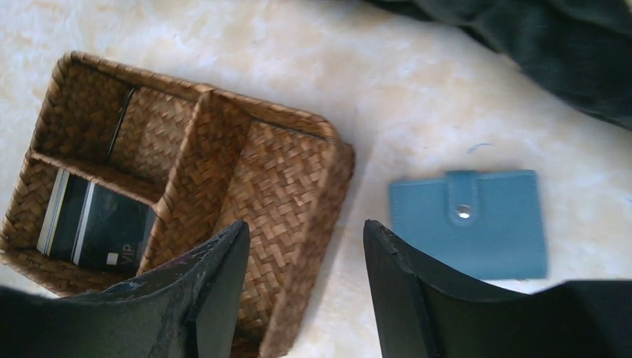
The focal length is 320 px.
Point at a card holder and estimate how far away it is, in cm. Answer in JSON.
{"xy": [477, 219], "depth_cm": 23.1}
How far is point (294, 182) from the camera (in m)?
0.292
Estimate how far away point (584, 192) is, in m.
0.232
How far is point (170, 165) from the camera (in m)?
0.325
